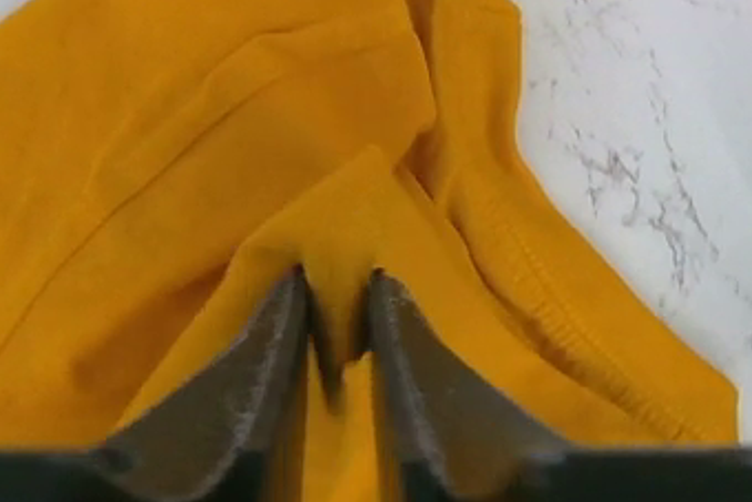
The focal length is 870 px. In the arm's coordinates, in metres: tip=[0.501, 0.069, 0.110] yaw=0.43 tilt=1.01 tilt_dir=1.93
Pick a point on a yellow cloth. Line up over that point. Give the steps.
Yellow cloth: at (268, 85)
Where the gripper would land: (338, 297)
Offset right in the image ≈ -0.010 m
Offset up in the image ≈ 0.056 m
Image right, in the arm's axes = (cos(yaw), sin(yaw)) = (cos(0.43), sin(0.43)) = (0.909, 0.417)
Image up, in the arm's axes = (-sin(yaw), cos(yaw)) = (-0.417, 0.909)
Move = offset right × image right + offset up × image up = -0.010 × (0.909, 0.417) + 0.056 × (-0.417, 0.909) = (-0.032, 0.047) m
Target = tip + move = (0.501, 0.069) + (-0.032, 0.047) = (0.469, 0.116) m
Distance to move = √((-0.032)² + 0.047²) = 0.057 m
Lined up already (within 0.02 m)? 0.057 ≥ 0.02, so no
